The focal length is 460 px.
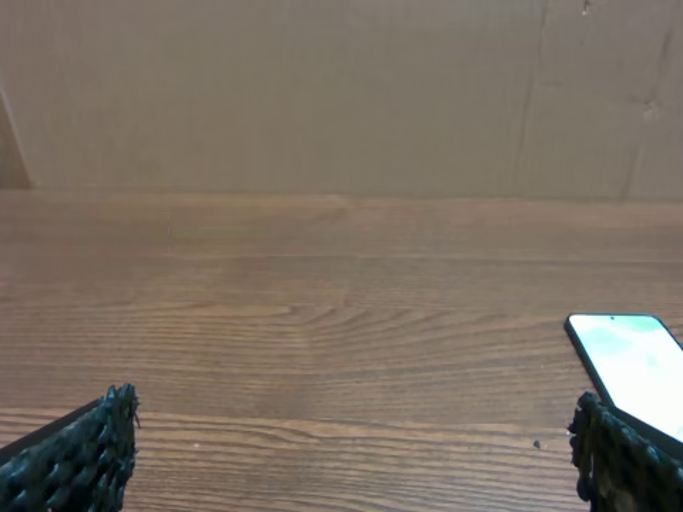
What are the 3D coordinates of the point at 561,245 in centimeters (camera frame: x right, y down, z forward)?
(23.6, -1.1, 48.6)

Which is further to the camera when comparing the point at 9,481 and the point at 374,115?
the point at 374,115

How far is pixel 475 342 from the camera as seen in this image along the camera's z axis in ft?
1.18

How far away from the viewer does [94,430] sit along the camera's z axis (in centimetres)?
8.4

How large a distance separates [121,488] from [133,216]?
53.8cm

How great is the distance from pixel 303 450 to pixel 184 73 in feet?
1.56

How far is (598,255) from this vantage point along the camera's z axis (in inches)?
18.35

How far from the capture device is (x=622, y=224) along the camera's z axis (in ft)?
1.72

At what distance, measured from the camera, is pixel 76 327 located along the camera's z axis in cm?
39.0

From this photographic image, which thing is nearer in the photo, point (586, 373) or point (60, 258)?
point (586, 373)

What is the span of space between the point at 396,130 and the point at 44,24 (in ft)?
1.43

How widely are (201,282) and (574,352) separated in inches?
13.01

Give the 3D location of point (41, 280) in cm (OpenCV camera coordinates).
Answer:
(-29.0, 2.4, 45.7)

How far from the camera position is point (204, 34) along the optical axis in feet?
1.78

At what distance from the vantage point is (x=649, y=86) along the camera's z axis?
0.52m

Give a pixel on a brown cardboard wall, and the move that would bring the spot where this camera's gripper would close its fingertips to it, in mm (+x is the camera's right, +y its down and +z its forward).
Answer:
(332, 86), offset (-13, -239, 463)

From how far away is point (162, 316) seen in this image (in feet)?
1.31

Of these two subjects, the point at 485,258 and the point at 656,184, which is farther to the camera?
the point at 656,184
